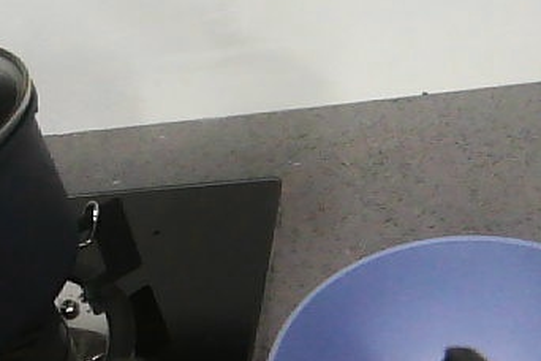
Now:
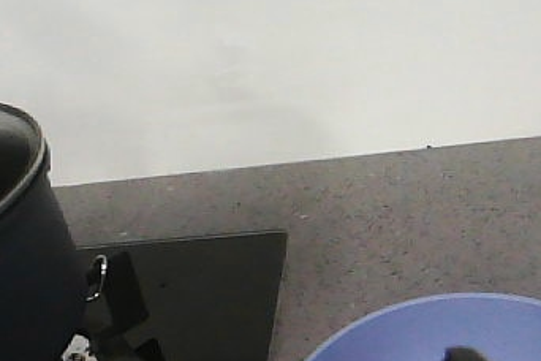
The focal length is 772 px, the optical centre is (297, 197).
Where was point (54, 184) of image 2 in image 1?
[45, 131]
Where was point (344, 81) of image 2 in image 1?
[338, 26]
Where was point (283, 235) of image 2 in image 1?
[277, 182]
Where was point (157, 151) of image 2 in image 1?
[148, 98]
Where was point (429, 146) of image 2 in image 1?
[425, 93]
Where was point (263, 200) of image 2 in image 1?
[257, 148]
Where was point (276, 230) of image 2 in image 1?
[269, 178]
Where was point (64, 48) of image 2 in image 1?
out of view
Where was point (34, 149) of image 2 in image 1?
[20, 91]
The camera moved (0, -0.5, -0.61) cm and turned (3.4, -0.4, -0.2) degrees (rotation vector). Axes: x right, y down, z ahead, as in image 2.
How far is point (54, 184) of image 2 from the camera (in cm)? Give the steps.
In image 1: (45, 131)
Lens distortion: small
With the camera's turn undone = (45, 131) rotated by (-3.4, 0.4, 0.2) degrees = (52, 176)
Parallax in y = 176 − 184 = -8 px, too small to triangulate
Estimated depth ≈ 65.5 cm
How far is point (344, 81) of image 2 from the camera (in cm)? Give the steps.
In image 1: (338, 26)
Lens distortion: small
With the camera's turn undone = (338, 26) rotated by (-3.4, 0.4, 0.2) degrees = (343, 74)
Parallax in y = 74 − 81 = -7 px, too small to triangulate
Estimated depth ≈ 58.8 cm
